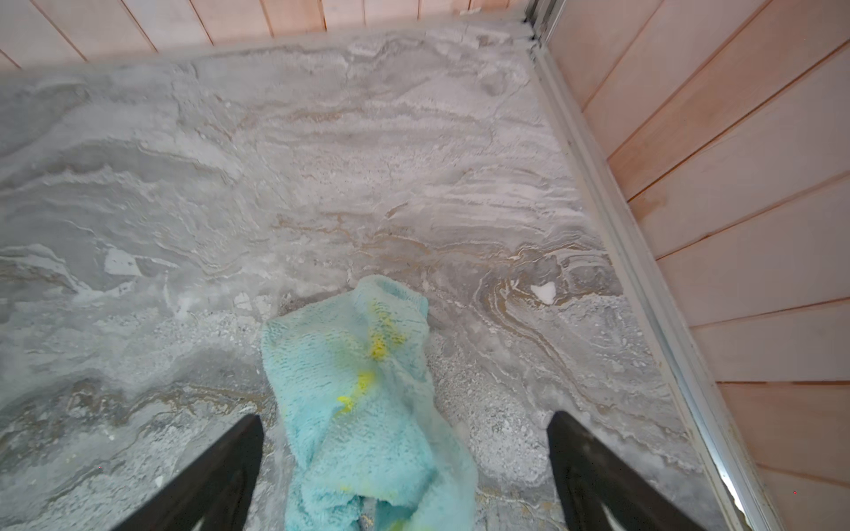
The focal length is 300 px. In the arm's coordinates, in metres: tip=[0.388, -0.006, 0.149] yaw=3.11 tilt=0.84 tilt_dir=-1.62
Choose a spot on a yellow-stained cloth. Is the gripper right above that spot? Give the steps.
Yellow-stained cloth: at (368, 405)
Spot straight below the gripper: (414, 414)
Error right in the picture ≈ -0.026 m
Error up in the picture ≈ 0.003 m
Picture right, in the arm's axes = (cos(yaw), sin(yaw)) = (cos(3.11), sin(3.11)) = (-1.000, 0.032)
Picture up, in the arm's axes = (-sin(yaw), cos(yaw)) = (-0.032, -1.000)
Move = error right × picture right + error up × picture up = -0.026 × (-1.000, 0.032) + 0.003 × (-0.032, -1.000) = (0.026, -0.004) m
New position = tip + move = (0.388, -0.006) + (0.026, -0.004) = (0.414, -0.010) m
Length of the move = √(0.026² + (-0.004)²) = 0.026 m
Lined up (within 0.02 m)? 0.026 ≥ 0.02, so no
